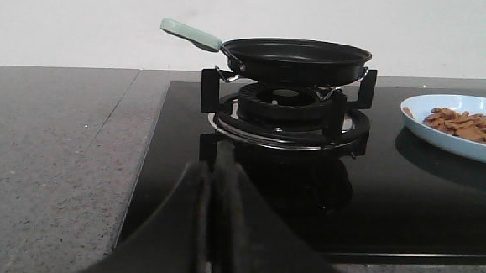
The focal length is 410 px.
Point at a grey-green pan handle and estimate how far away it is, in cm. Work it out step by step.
Pixel: (201, 39)
Edge pixels: (162, 21), (220, 48)
Size in the image = sqrt((220 - 162)^2 + (48 - 21)^2) = 64 px
Real size ≈ 6.2 cm
Distance = focal length * real size / size in the image = 410 * 6.2 / 64 = 39.7 cm
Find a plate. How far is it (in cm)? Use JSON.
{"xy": [421, 104], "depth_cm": 50.9}
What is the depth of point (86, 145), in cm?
41.8
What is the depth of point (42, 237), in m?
0.275
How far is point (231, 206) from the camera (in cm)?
9.5
